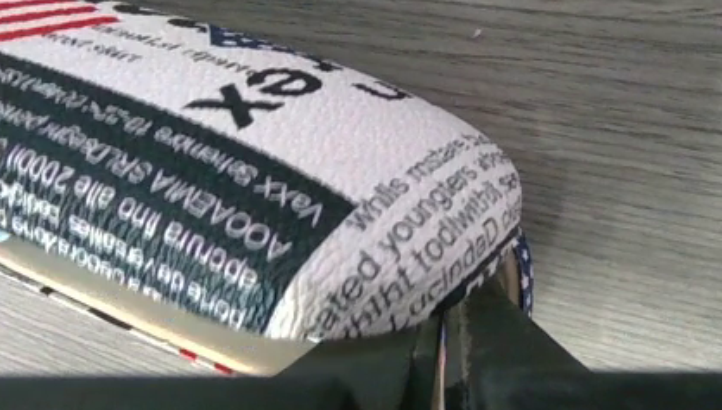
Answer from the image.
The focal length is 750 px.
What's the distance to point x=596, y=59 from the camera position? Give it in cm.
12.4cm

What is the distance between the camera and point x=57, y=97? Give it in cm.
10.5cm

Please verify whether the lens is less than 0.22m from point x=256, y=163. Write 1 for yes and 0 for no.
1

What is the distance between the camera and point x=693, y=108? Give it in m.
0.119m

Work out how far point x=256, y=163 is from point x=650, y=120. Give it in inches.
2.7in

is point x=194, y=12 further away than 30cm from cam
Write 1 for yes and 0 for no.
0

